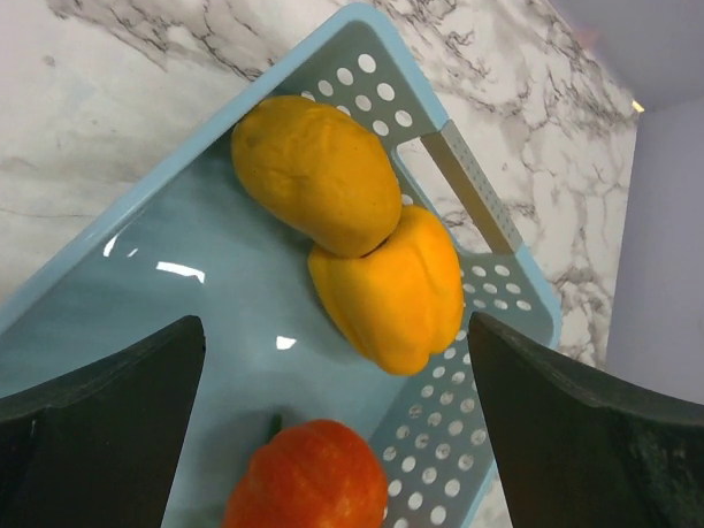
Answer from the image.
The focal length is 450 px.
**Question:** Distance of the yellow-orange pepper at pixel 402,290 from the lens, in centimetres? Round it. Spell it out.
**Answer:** twenty-one centimetres

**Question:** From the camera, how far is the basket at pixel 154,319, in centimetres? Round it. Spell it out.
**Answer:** twenty-one centimetres

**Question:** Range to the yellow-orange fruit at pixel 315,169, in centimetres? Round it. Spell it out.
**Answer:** eighteen centimetres

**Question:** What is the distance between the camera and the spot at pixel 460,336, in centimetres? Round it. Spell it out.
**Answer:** twenty-nine centimetres

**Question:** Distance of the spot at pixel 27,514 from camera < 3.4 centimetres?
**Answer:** no

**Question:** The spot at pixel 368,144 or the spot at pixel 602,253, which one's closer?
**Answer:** the spot at pixel 368,144

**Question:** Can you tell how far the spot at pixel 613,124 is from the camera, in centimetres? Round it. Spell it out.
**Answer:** forty-nine centimetres

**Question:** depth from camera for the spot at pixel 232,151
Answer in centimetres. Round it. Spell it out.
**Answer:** twenty centimetres

